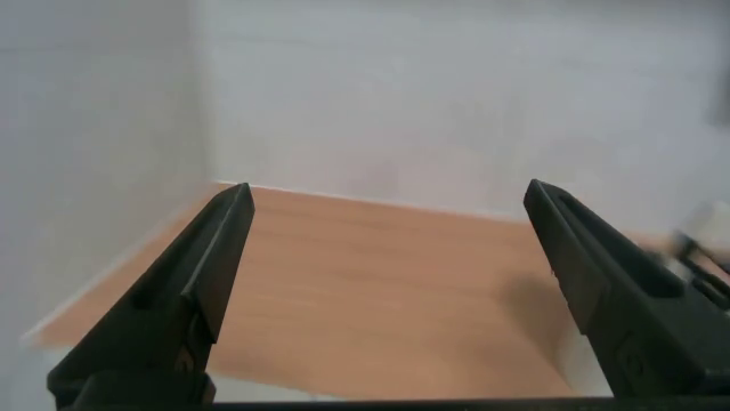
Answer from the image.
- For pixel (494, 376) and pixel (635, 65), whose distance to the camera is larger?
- pixel (635, 65)
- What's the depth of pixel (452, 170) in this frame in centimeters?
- about 96.2 cm
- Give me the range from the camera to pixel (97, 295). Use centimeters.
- about 64.9 cm
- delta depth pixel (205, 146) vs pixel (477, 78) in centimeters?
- about 16.1 cm
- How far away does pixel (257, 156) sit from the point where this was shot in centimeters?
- about 101.1 cm
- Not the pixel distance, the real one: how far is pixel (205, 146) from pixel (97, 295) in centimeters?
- about 48.7 cm
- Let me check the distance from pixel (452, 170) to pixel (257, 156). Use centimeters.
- about 52.4 cm
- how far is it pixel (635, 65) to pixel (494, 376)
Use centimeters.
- about 73.7 cm
